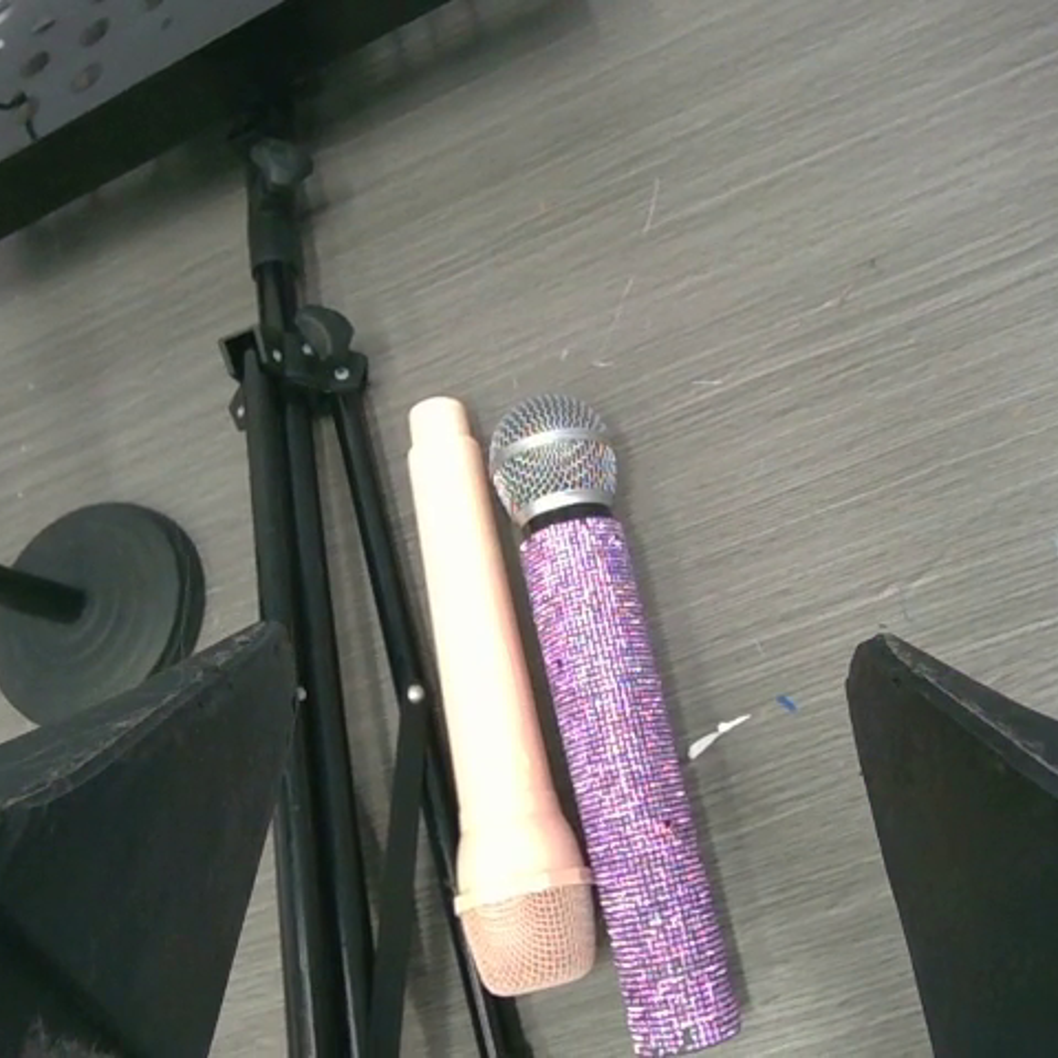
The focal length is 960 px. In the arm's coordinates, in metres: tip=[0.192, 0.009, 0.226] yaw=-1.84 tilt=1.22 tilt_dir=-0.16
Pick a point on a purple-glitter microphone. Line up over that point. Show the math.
Purple-glitter microphone: at (549, 452)
Where the gripper would land: (743, 778)
Error right in the picture ≈ -0.059 m
Error up in the picture ≈ 0.115 m
Picture right, in the arm's axes = (cos(yaw), sin(yaw)) = (cos(-1.84), sin(-1.84)) = (-0.266, -0.964)
Picture up, in the arm's axes = (-sin(yaw), cos(yaw)) = (0.964, -0.266)
Move = error right × picture right + error up × picture up = -0.059 × (-0.266, -0.964) + 0.115 × (0.964, -0.266) = (0.127, 0.026) m
New position = tip + move = (0.192, 0.009) + (0.127, 0.026) = (0.319, 0.035) m
Length of the move = √(0.127² + 0.026²) = 0.130 m
Already lined up (within 0.02 m)? 0.130 ≥ 0.02, so no
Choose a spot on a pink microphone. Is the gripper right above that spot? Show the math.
Pink microphone: at (525, 880)
Where the gripper would land: (743, 778)
Error right in the picture ≈ -0.067 m
Error up in the picture ≈ -0.035 m
Picture right, in the arm's axes = (cos(yaw), sin(yaw)) = (cos(-1.84), sin(-1.84)) = (-0.266, -0.964)
Picture up, in the arm's axes = (-sin(yaw), cos(yaw)) = (0.964, -0.266)
Move = error right × picture right + error up × picture up = -0.067 × (-0.266, -0.964) + (-0.035) × (0.964, -0.266) = (-0.016, 0.074) m
New position = tip + move = (0.192, 0.009) + (-0.016, 0.074) = (0.176, 0.083) m
Length of the move = √((-0.016)² + 0.074²) = 0.076 m
Lined up (within 0.02 m)? 0.076 ≥ 0.02, so no
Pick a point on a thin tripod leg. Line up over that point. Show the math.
Thin tripod leg: at (422, 748)
Where the gripper would land: (743, 778)
Error right in the picture ≈ -0.118 m
Error up in the picture ≈ 0.012 m
Picture right, in the arm's axes = (cos(yaw), sin(yaw)) = (cos(-1.84), sin(-1.84)) = (-0.266, -0.964)
Picture up, in the arm's axes = (-sin(yaw), cos(yaw)) = (0.964, -0.266)
Move = error right × picture right + error up × picture up = -0.118 × (-0.266, -0.964) + 0.012 × (0.964, -0.266) = (0.043, 0.111) m
New position = tip + move = (0.192, 0.009) + (0.043, 0.111) = (0.235, 0.120) m
Length of the move = √(0.043² + 0.111²) = 0.119 m
Already lined up (within 0.02 m)? 0.119 ≥ 0.02, so no
